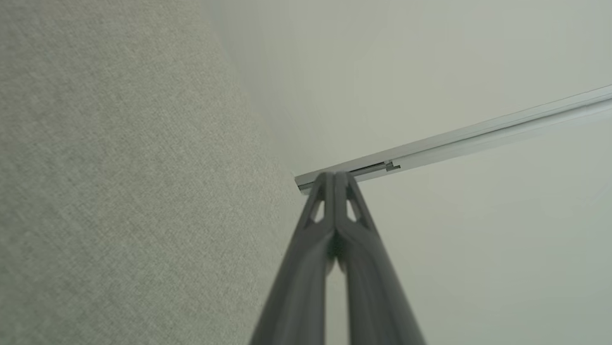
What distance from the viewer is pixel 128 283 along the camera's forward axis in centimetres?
19.0

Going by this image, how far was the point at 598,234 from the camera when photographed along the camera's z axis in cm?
71.7

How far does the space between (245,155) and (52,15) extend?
0.640 ft

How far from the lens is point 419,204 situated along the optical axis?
2.586 feet

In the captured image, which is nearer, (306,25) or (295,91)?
(306,25)

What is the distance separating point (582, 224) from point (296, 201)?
2.538ft

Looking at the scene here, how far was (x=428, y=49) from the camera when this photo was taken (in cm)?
61.1

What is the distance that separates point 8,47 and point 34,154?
57mm

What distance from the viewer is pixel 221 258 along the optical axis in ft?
0.868

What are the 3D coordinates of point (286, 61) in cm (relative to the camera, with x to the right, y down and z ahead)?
(-4.3, -24.6, 68.8)

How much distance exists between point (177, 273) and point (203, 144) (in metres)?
0.113

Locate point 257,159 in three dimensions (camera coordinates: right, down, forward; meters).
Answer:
(-0.056, -0.015, 0.371)

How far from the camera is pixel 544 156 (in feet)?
2.172

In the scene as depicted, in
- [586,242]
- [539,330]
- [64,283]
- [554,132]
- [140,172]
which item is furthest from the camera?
[539,330]

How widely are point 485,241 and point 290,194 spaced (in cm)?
64.5

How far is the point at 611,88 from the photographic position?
563 mm

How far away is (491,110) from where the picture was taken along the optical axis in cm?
63.7

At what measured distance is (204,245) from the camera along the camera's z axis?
9.91 inches

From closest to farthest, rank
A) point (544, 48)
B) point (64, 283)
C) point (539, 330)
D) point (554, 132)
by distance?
1. point (64, 283)
2. point (544, 48)
3. point (554, 132)
4. point (539, 330)

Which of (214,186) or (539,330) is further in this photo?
(539,330)

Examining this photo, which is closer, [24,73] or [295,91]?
[24,73]

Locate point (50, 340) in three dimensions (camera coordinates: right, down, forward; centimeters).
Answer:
(-11.5, 7.6, 15.1)

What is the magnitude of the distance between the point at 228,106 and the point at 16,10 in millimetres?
192
